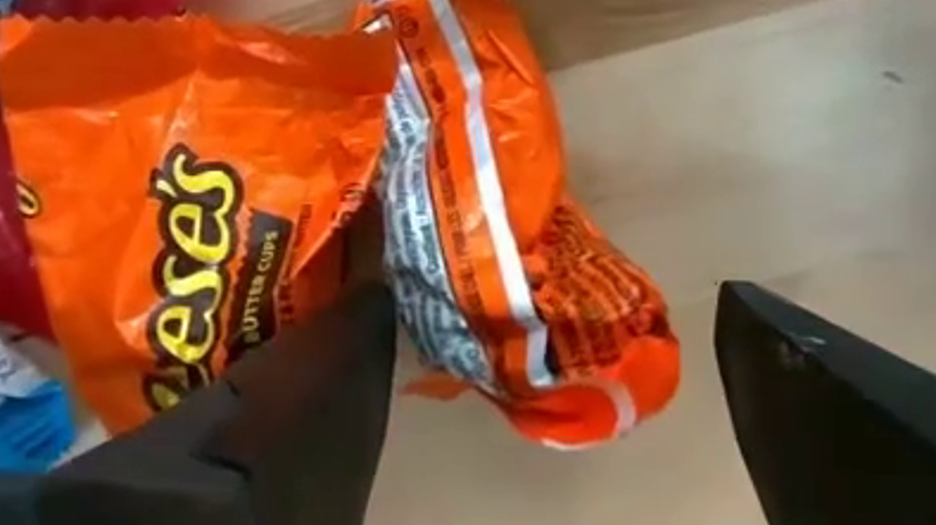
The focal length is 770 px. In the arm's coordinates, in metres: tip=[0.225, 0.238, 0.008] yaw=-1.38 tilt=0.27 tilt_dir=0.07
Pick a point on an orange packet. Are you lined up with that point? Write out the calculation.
Orange packet: pixel (490, 217)
Where the gripper would land: (565, 320)
Error right in the image ≈ -0.011 m
Error up in the image ≈ 0.017 m
Image right, in the arm's axes = (cos(yaw), sin(yaw)) = (cos(-1.38), sin(-1.38)) = (0.190, -0.982)
Image up, in the arm's axes = (-sin(yaw), cos(yaw)) = (0.982, 0.190)
Move = error right · image right + error up · image up = -0.011 · (0.190, -0.982) + 0.017 · (0.982, 0.190) = (0.015, 0.014) m
New position = tip + move = (0.225, 0.238) + (0.015, 0.014) = (0.240, 0.252) m
Length of the move = √(0.015² + 0.014²) = 0.021 m
Lined up (within 0.02 m)? 0.021 ≥ 0.02, so no
